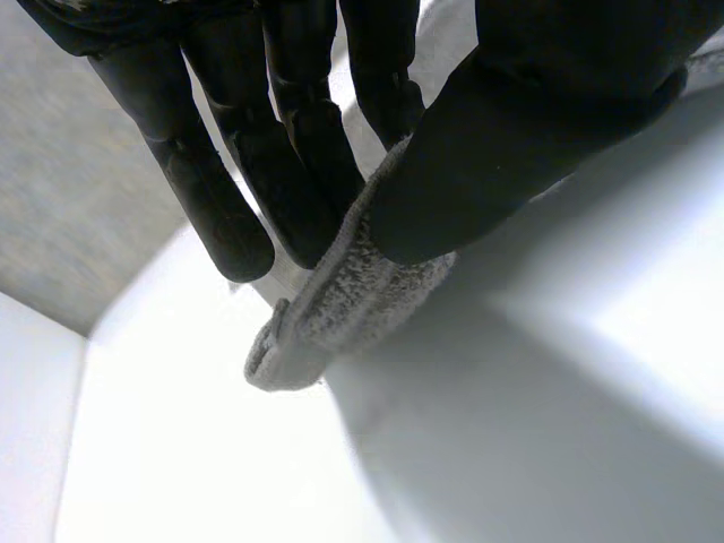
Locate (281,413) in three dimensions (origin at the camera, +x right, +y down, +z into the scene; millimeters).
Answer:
(-55, 94, 300)

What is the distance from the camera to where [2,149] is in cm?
56.1

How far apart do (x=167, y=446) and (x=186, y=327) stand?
138mm

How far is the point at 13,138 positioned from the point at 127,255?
0.200m

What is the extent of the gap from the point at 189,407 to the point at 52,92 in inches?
18.68

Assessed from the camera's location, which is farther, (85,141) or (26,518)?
(85,141)

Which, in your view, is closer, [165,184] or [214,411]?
[214,411]

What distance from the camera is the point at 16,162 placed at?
0.571 m

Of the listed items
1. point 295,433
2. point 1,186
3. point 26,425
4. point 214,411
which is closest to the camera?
point 295,433

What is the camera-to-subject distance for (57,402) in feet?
1.657

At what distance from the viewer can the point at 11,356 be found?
511 mm

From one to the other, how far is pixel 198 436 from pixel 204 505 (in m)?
0.058

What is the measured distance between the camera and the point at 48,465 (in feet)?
1.418

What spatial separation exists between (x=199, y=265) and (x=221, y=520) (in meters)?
0.343

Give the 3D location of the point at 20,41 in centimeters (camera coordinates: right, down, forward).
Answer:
(-41.6, -28.5, 53.6)

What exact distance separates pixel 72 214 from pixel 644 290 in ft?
2.242

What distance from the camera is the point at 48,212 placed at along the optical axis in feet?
1.981

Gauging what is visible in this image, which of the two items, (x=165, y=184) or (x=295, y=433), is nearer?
(x=295, y=433)

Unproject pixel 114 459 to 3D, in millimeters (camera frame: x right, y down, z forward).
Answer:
(-218, 162, 386)

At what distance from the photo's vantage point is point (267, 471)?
277 mm

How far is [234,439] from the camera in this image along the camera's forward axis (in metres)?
0.310

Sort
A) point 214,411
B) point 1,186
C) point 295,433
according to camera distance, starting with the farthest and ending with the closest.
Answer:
point 1,186 → point 214,411 → point 295,433

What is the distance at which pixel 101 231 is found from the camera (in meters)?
0.641
